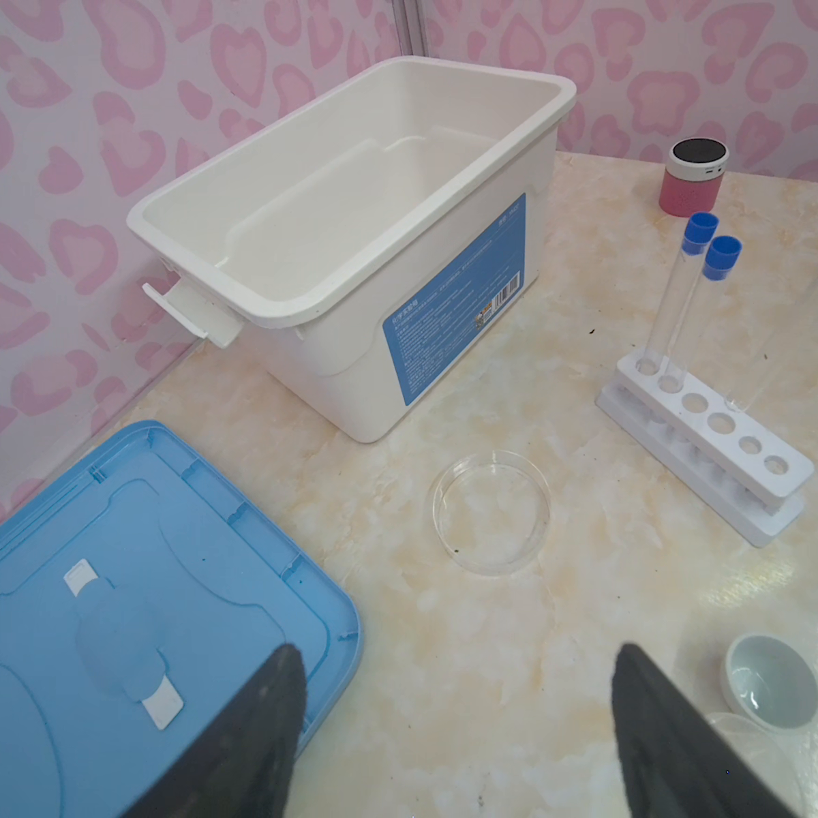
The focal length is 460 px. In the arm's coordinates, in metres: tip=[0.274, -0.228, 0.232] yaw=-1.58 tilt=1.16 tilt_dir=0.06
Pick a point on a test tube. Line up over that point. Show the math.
Test tube: pixel (699, 228)
Spot straight below the gripper: (507, 760)
Offset right in the image ≈ 0.137 m
Offset up in the image ≈ 0.215 m
Image right, in the arm's axes = (cos(yaw), sin(yaw)) = (cos(-1.58), sin(-1.58)) = (-0.009, -1.000)
Image up, in the arm's axes = (-sin(yaw), cos(yaw)) = (1.000, -0.009)
Move = offset right × image right + offset up × image up = 0.137 × (-0.009, -1.000) + 0.215 × (1.000, -0.009) = (0.214, -0.139) m
Target = tip + move = (0.274, -0.228) + (0.214, -0.139) = (0.488, -0.367) m
Length of the move = √(0.214² + (-0.139)²) = 0.255 m
Lined up already (within 0.02 m)? 0.255 ≥ 0.02, so no
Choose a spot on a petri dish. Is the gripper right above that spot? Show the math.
Petri dish: pixel (491, 501)
Spot straight below the gripper: (507, 760)
Offset right in the image ≈ 0.001 m
Offset up in the image ≈ 0.157 m
Image right, in the arm's axes = (cos(yaw), sin(yaw)) = (cos(-1.58), sin(-1.58)) = (-0.009, -1.000)
Image up, in the arm's axes = (-sin(yaw), cos(yaw)) = (1.000, -0.009)
Move = offset right × image right + offset up × image up = 0.001 × (-0.009, -1.000) + 0.157 × (1.000, -0.009) = (0.157, -0.002) m
Target = tip + move = (0.274, -0.228) + (0.157, -0.002) = (0.431, -0.230) m
Length of the move = √(0.157² + (-0.002)²) = 0.157 m
Lined up (within 0.02 m)? 0.157 ≥ 0.02, so no
